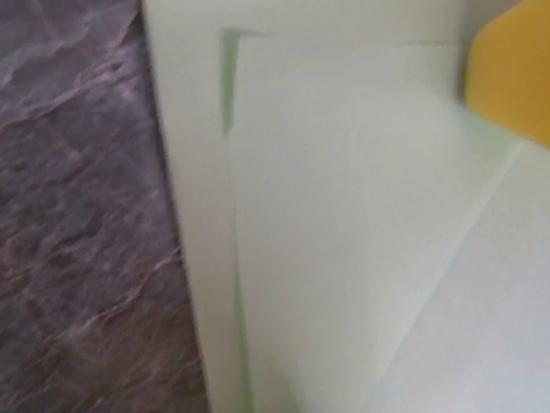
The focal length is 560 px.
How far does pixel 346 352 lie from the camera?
0.340 ft

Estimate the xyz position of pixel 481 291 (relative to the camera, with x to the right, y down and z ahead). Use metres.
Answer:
(0.044, 0.018, 0.115)

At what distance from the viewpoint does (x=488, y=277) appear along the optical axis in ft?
0.38

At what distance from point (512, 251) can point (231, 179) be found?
0.212ft

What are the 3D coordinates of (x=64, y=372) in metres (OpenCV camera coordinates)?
(-0.032, 0.025, 0.086)

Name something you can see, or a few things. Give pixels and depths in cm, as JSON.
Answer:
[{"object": "sheet", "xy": [339, 251], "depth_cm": 10.2}]

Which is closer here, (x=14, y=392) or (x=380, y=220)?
(x=14, y=392)

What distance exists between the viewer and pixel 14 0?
81mm

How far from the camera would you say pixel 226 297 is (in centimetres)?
9.5

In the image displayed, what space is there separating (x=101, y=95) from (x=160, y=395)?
48 millimetres

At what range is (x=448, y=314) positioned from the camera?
112mm

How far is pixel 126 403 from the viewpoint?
3.51 inches

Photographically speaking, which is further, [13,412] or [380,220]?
[380,220]

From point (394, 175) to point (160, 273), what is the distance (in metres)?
0.05

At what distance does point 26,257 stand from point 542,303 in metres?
0.10

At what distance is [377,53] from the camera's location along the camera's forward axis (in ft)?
0.34

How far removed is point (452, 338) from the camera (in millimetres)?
113
